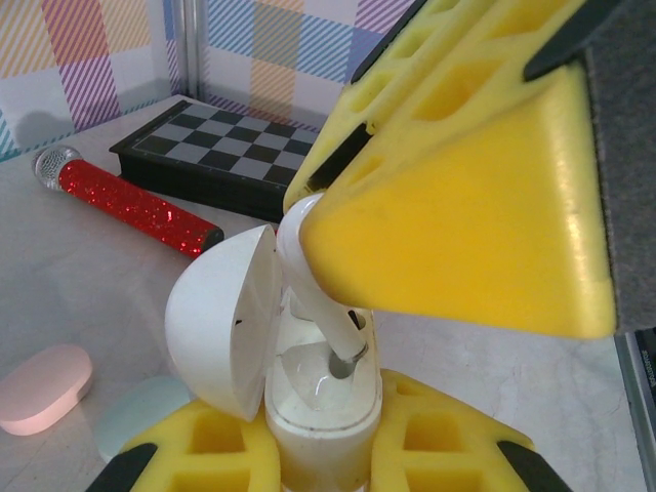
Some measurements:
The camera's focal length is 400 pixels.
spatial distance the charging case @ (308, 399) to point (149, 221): 0.371 meters
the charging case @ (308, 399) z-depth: 0.064 meters
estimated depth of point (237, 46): 0.709 meters
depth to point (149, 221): 0.392 meters
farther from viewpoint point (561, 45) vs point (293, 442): point (293, 442)
